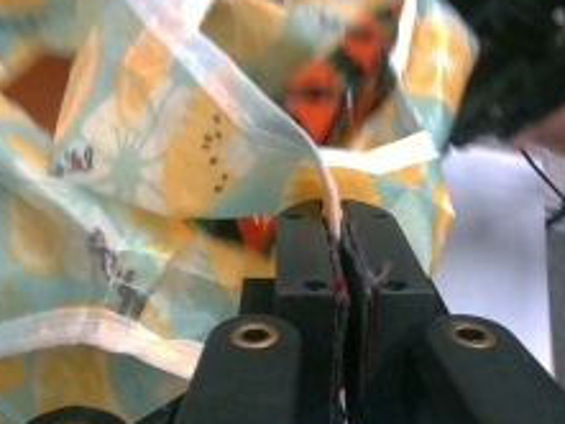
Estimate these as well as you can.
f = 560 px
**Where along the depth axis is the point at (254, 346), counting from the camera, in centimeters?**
Roughly 7.0 cm from the viewpoint.

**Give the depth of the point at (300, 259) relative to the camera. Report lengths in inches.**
Around 3.5 in.

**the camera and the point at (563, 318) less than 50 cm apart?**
No.

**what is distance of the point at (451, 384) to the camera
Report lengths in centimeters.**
Close to 6.4 cm.

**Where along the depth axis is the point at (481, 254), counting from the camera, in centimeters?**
Estimated at 39.0 cm.

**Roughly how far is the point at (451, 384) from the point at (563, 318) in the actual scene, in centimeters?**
That's roughly 113.2 cm.

